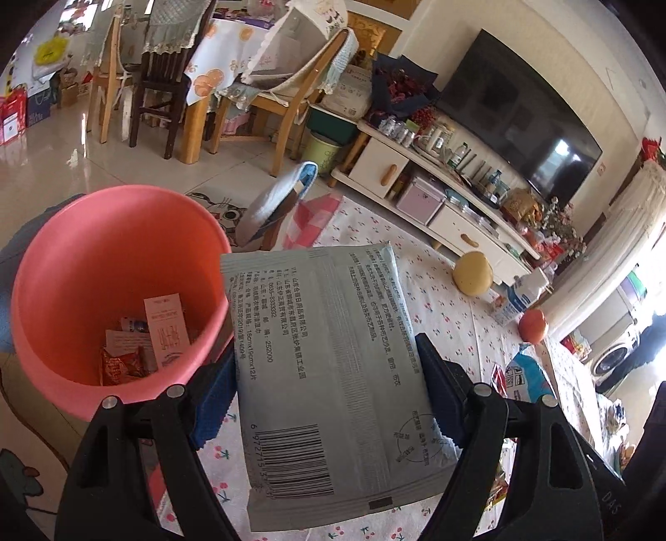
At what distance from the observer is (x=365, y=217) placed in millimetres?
454

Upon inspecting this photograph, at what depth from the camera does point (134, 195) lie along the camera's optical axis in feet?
0.664

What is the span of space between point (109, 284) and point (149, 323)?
7.4cm

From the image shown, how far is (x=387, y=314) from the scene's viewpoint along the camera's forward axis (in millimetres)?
108

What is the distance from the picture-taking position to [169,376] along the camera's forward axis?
120 millimetres

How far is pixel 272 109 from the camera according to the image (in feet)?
3.525

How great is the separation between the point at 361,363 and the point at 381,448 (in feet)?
0.116

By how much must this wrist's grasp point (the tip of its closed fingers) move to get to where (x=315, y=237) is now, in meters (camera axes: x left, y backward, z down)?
(0.019, -0.220, -0.082)

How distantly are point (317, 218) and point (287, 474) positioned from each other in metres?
0.356

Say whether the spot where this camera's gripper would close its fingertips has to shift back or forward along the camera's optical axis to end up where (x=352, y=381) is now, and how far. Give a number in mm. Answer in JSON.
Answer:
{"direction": "back", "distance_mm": 39}

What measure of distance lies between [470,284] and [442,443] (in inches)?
15.44

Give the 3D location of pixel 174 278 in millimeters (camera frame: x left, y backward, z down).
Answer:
(185, -267, 8)

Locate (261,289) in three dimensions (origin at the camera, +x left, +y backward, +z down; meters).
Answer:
(0.032, -0.119, 0.008)

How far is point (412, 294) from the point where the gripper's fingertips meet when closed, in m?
0.260

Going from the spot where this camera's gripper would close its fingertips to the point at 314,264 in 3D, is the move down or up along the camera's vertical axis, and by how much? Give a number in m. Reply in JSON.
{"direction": "up", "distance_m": 0.038}

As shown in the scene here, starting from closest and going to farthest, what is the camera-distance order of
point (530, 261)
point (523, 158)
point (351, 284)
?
point (351, 284), point (523, 158), point (530, 261)

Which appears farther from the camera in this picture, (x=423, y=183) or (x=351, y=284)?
(x=423, y=183)

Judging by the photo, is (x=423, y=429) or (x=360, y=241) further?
(x=360, y=241)

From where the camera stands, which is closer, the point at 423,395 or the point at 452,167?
the point at 423,395

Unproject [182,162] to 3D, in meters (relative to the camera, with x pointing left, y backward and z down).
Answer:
(0.773, -1.102, -0.579)

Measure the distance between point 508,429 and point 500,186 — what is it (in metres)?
1.833

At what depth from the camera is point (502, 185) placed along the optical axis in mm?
1367

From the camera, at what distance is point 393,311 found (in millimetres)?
109

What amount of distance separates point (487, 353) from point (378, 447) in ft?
1.208

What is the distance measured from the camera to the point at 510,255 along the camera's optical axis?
1354 mm

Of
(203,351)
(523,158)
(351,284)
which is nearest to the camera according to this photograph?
(351,284)

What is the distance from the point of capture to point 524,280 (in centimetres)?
37.8
